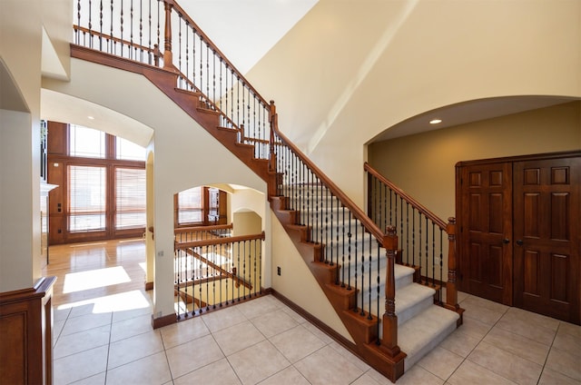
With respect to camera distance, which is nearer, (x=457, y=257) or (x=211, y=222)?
(x=457, y=257)

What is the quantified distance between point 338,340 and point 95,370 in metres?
2.31

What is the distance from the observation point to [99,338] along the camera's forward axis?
2494mm

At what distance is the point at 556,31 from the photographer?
2.07 m

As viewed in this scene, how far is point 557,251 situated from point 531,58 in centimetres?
237

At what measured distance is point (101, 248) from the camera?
6695mm

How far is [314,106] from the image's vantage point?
4.54 m

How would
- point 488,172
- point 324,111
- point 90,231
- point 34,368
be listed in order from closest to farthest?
point 34,368 → point 488,172 → point 324,111 → point 90,231

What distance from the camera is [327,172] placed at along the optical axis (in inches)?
172

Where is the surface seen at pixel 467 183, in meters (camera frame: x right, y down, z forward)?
(2.84, -0.14, 3.59)

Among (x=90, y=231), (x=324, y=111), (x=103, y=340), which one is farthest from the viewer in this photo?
(x=90, y=231)

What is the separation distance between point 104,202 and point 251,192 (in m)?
6.90

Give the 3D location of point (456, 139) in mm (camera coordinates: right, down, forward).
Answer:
(2820, -904, 3820)

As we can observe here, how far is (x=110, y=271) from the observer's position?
4633 mm

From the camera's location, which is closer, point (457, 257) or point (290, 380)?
point (290, 380)

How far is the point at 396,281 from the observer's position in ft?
9.00

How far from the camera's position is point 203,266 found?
5.70 metres

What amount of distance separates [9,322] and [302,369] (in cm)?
208

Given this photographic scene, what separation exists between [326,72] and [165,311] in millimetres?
4585

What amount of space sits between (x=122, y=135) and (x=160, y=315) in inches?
104

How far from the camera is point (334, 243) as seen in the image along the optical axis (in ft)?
9.60

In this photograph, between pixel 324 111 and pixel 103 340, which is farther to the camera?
pixel 324 111

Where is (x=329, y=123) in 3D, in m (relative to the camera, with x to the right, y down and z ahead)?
(0.75, -1.31, 4.24)
